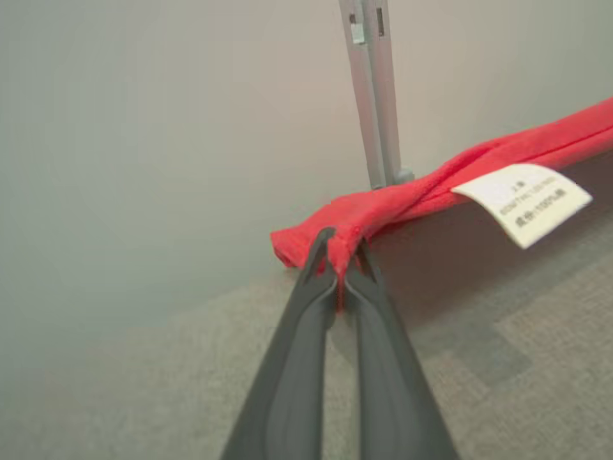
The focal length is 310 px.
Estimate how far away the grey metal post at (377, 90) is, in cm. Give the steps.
True span ≈ 6.4 cm
Edge pixels: (354, 95), (394, 88)
Span in the image = √((394 − 354)² + (95 − 88)²) = 41 px
Distance from the camera = focal length × true span / span in the image = 310 × 6.4 / 41 = 48.4 cm
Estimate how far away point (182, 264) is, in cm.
47.6
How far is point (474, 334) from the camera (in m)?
0.160
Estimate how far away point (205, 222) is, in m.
0.490
